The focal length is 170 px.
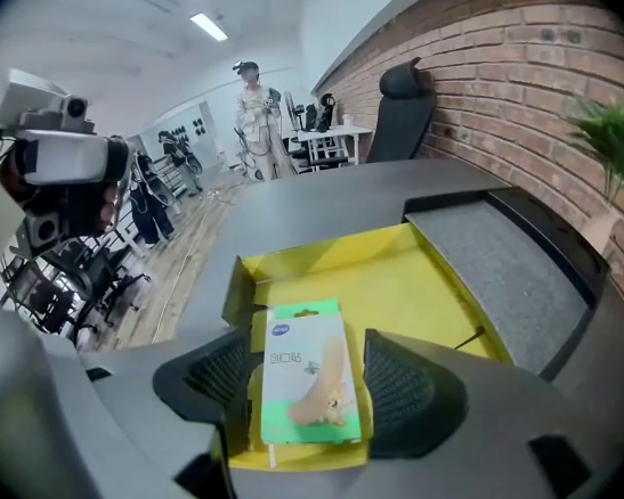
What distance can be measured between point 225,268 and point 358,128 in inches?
61.02

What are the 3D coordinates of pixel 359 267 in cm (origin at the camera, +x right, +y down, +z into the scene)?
(5.9, 2.2, 20.7)

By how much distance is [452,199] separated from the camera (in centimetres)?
18.4

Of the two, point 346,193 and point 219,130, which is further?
point 219,130

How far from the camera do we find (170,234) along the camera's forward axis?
2182 mm

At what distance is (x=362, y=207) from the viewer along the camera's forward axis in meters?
0.330

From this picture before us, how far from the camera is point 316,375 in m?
0.112

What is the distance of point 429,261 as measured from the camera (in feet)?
0.619

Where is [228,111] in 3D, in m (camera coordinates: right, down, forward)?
(-1.899, -3.180, 3.078)

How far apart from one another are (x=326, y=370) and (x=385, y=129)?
3.299 feet

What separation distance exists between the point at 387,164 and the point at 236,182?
3.439 metres

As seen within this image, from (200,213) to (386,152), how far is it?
2.779 m

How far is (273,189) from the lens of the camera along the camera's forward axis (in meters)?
0.484

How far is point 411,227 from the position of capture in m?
0.193

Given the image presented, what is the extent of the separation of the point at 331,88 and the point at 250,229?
101.70 inches

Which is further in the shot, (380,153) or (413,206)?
(380,153)

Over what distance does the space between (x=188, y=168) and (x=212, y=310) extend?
4.168 meters

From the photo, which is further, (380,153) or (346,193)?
(380,153)

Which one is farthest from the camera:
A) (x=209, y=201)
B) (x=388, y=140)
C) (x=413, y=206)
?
(x=209, y=201)

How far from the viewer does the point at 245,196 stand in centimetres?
48.3

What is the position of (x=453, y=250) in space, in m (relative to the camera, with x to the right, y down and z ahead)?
(0.138, 0.001, 0.142)

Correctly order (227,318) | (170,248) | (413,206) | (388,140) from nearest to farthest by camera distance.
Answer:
(227,318), (413,206), (388,140), (170,248)

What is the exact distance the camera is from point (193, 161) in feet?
9.961
